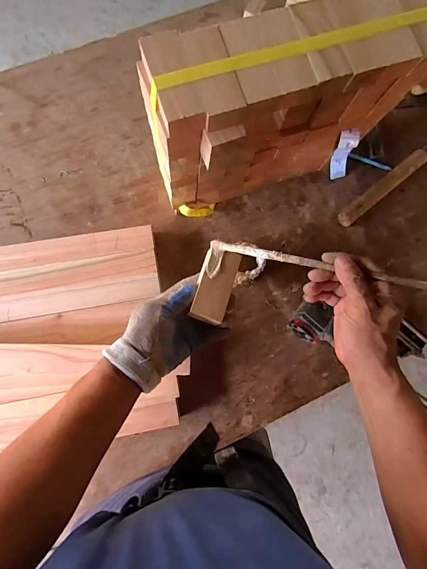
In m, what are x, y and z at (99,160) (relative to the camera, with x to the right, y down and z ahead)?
(-0.228, -0.246, 0.661)

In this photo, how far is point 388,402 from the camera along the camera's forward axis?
346mm

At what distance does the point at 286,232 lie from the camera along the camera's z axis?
66.4 centimetres

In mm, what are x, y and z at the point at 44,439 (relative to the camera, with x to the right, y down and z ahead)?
(-165, 152, 328)

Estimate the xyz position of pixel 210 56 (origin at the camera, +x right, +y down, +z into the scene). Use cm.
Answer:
(-0.3, -24.9, 36.0)

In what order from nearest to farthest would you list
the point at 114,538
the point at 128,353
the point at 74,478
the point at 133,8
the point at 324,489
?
the point at 114,538
the point at 74,478
the point at 128,353
the point at 324,489
the point at 133,8

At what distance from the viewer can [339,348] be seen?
1.280ft

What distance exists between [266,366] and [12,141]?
65.5 cm

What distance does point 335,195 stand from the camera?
2.251 ft

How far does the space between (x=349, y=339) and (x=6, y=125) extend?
2.381 ft

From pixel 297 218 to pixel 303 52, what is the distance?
336 millimetres

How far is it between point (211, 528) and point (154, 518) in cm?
6.0

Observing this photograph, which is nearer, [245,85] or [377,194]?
[245,85]

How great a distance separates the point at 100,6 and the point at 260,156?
1.717m

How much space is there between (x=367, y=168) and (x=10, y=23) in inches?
69.71

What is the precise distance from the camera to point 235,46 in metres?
0.362

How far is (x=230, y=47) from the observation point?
36.2 cm

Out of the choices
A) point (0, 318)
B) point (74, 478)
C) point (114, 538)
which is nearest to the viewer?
point (114, 538)

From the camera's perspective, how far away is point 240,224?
2.175 ft

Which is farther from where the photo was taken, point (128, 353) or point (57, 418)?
point (128, 353)

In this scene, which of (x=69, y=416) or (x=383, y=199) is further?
(x=383, y=199)

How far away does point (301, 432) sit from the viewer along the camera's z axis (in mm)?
1435

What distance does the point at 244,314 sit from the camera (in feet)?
2.081
